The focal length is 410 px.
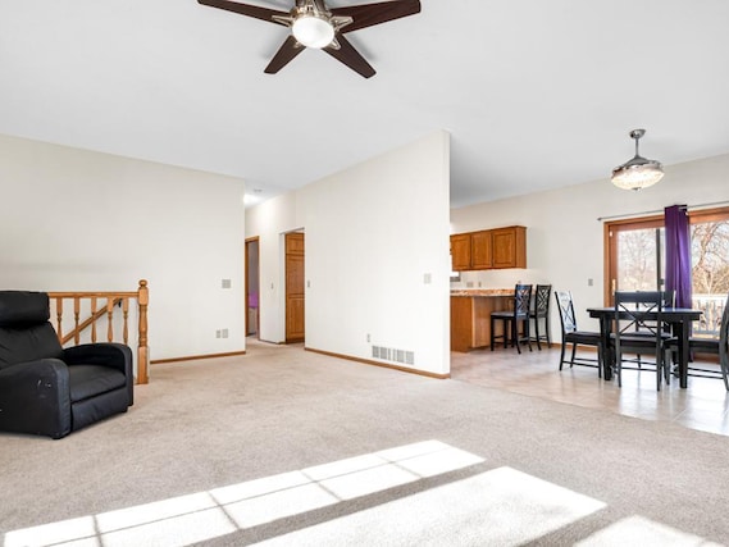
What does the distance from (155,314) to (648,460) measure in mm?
5639

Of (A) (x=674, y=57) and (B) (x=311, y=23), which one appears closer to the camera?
(B) (x=311, y=23)

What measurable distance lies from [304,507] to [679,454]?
221cm

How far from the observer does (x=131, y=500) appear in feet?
6.34

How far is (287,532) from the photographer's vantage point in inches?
65.2

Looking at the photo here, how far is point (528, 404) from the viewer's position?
3.49 meters

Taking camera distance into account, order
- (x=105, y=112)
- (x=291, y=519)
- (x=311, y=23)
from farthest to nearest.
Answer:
(x=105, y=112) → (x=311, y=23) → (x=291, y=519)

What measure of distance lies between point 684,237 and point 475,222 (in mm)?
3577

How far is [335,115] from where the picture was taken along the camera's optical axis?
14.0ft

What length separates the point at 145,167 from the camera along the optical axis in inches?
224

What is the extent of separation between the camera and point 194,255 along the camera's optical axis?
6.06 meters

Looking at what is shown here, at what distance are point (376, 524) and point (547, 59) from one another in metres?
3.37

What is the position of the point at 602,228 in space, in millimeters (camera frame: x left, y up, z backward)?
(-3784, 711, -6509)

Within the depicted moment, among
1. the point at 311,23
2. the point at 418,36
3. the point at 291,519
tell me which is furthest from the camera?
the point at 418,36

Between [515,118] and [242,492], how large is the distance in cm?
418

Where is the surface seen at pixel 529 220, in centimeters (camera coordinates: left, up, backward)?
(-303, 96, -752)

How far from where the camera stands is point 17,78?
11.6ft

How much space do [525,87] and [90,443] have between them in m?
4.34

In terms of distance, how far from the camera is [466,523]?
5.62 feet

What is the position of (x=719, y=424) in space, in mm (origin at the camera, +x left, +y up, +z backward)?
(-2555, -1088, -2945)

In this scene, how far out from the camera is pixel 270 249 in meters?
7.90

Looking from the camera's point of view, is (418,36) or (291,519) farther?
(418,36)

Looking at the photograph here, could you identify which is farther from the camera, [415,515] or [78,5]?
[78,5]
